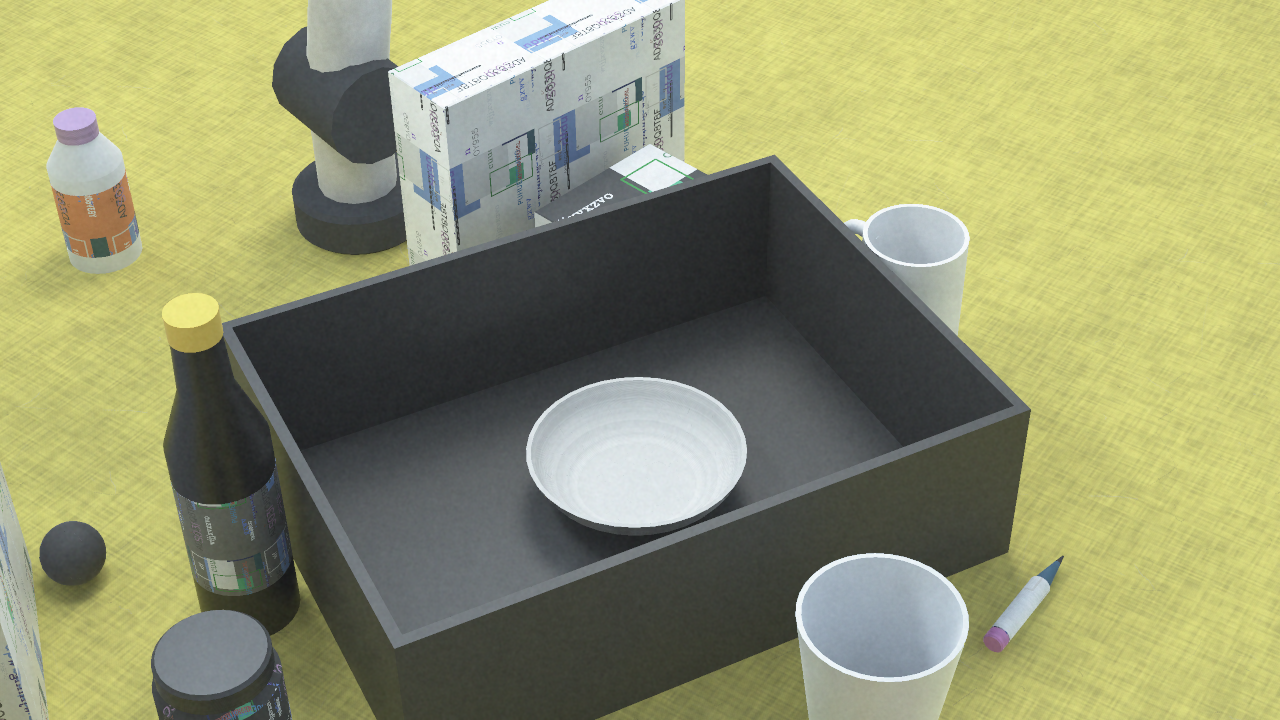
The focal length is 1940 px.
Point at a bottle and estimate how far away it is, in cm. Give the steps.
Pixel: (225, 475)
Edges: (170, 476), (274, 455)
Size in pixels = √((274 - 170)² + (476 - 455)²) = 106 px
Physical size ≈ 5.8 cm
Distance = focal length · physical size / size in pixels = 1940 · 5.8 / 106 = 106.2 cm
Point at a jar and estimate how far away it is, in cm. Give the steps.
Pixel: (218, 670)
Edges: (151, 665), (280, 665)
Size in pixels = 280 - 151 = 129 px
Physical size ≈ 6.5 cm
Distance = focal length · physical size / size in pixels = 1940 · 6.5 / 129 = 97.8 cm
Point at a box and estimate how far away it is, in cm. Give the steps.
Pixel: (532, 114)
Edges: (400, 176), (684, 51)
Size in pixels = √((684 - 400)² + (176 - 51)²) = 310 px
Physical size ≈ 23.2 cm
Distance = focal length · physical size / size in pixels = 1940 · 23.2 / 310 = 145.2 cm
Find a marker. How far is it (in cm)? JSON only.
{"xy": [1021, 608], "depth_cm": 116.0}
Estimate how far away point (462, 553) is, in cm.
121.4
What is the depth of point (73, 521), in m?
1.19
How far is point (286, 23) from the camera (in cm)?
172.0
